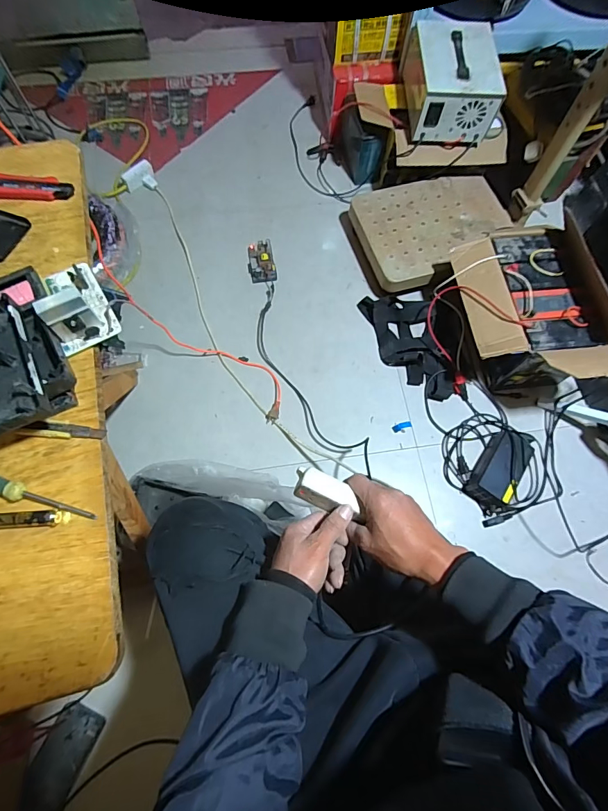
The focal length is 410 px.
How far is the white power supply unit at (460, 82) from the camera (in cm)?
106.1
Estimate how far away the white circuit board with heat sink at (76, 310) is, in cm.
44.2
